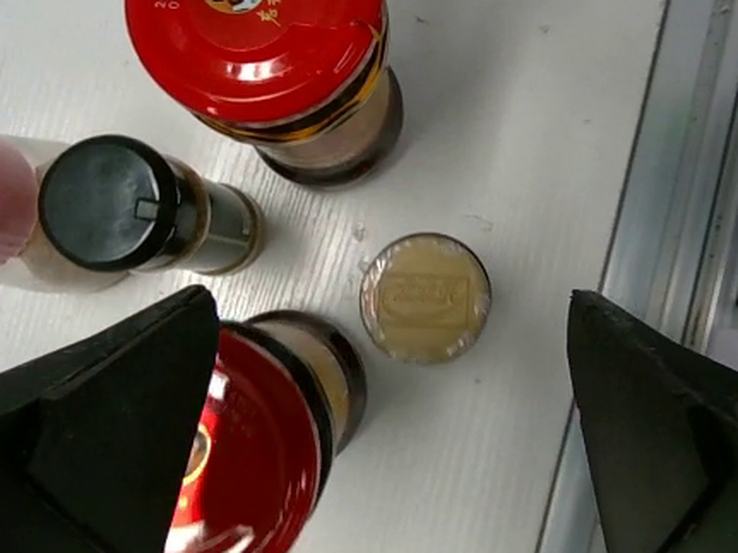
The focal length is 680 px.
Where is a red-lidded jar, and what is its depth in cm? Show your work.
Location: (257, 16)
Opposite edges: (137, 54), (385, 12)
Apparent size = sqrt((385 - 137)**2 + (54 - 12)**2) = 252 px
Physical size ~ 6.3 cm
Depth = focal length * physical size / apparent size = 680 * 6.3 / 252 = 17.0 cm
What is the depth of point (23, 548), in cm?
7.8
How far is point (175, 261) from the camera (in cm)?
21.9
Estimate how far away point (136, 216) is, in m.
0.193
